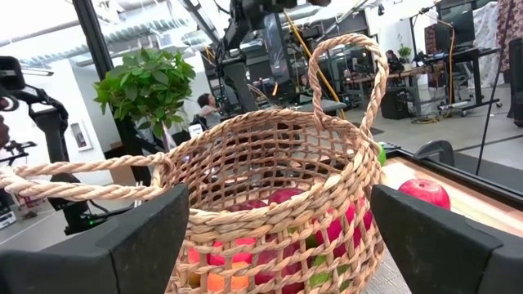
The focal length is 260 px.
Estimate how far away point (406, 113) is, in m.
4.42
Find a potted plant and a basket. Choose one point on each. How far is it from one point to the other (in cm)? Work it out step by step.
Potted plant: at (144, 89), depth ≈ 56.3 cm
Basket: at (274, 149), depth ≈ 47.4 cm
Offset across the image ≈ 30.4 cm
Depth offset = 56.3 − 47.4 = 8.9 cm
Straight-line distance = √(offset across the image² + depth offset²) = √(30.4² + 8.9²) = 31.7 cm
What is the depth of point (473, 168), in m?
2.23
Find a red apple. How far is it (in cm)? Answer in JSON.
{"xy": [420, 188], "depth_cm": 40.0}
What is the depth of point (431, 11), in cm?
384.8
